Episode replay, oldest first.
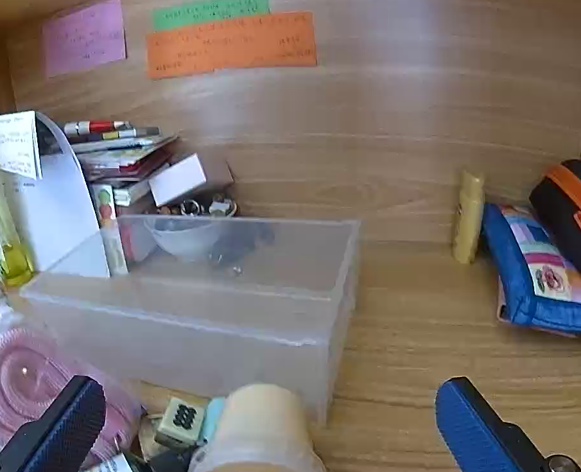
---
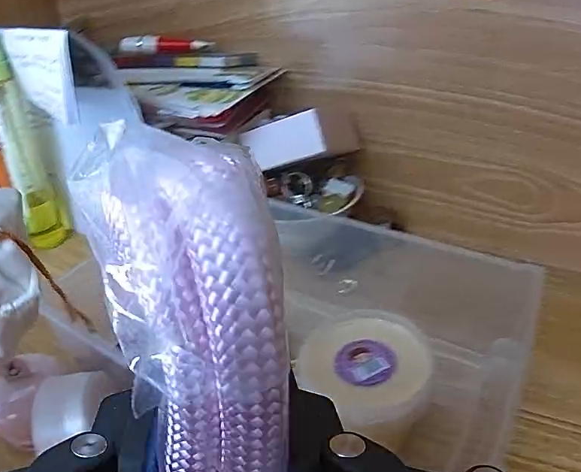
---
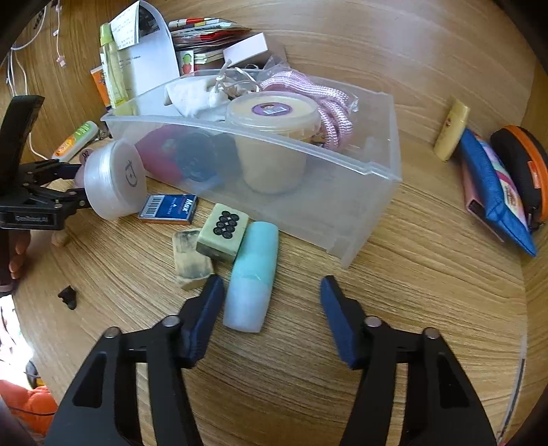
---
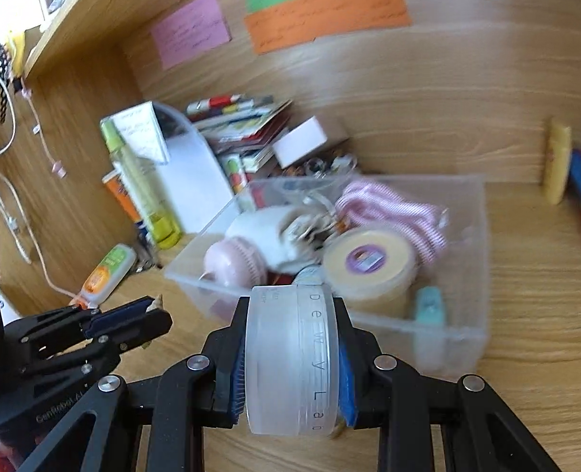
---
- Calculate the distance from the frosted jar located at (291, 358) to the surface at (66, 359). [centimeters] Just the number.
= 12.9
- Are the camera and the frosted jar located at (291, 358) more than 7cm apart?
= Yep.
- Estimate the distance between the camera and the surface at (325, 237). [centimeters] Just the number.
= 26.3
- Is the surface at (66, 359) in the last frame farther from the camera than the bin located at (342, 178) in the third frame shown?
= Yep.
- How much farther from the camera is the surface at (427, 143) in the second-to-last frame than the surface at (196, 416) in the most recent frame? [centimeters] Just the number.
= 20.1
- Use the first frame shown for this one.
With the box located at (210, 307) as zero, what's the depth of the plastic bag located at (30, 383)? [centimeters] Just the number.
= -20.1
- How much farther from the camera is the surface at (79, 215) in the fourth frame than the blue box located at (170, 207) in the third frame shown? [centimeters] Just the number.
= 23.1
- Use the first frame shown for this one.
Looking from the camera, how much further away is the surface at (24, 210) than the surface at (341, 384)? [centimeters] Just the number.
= 15.4
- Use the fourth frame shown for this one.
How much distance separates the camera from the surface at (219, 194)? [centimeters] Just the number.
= 37.5
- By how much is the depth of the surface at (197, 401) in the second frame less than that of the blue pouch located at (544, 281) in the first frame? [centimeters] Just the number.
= 20.2
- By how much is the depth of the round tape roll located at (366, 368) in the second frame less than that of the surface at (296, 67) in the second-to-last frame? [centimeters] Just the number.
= 6.6
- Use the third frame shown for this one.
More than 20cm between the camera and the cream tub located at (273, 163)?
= Nope.
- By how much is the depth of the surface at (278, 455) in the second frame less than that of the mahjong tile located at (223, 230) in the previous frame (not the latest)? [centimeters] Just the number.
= 5.0
